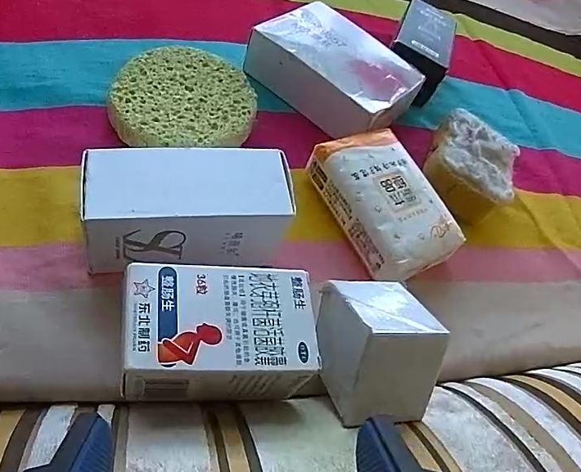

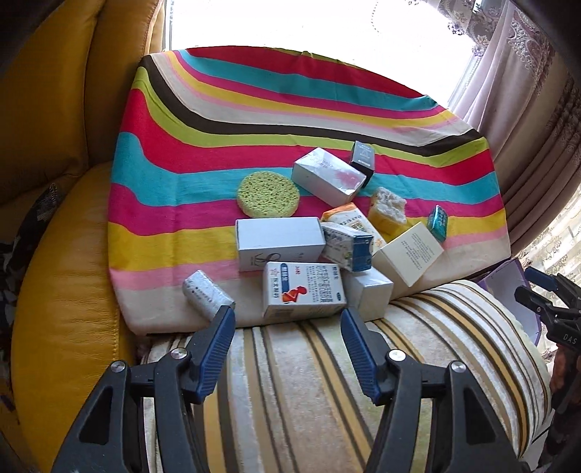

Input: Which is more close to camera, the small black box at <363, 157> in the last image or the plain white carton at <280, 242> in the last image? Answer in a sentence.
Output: Between the small black box at <363, 157> in the last image and the plain white carton at <280, 242> in the last image, the one closer to the camera is the plain white carton.
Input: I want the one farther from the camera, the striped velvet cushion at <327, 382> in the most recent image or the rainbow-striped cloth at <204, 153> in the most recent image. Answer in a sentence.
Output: Between the rainbow-striped cloth at <204, 153> in the most recent image and the striped velvet cushion at <327, 382> in the most recent image, the one that lies farther from the camera is the rainbow-striped cloth.
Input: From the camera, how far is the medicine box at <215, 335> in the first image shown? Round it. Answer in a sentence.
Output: Looking through the camera, the medicine box at <215, 335> in the first image shown is about 16 cm away.
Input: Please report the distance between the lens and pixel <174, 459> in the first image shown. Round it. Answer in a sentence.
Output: Measured from the camera, pixel <174, 459> in the first image shown is 15 cm away.
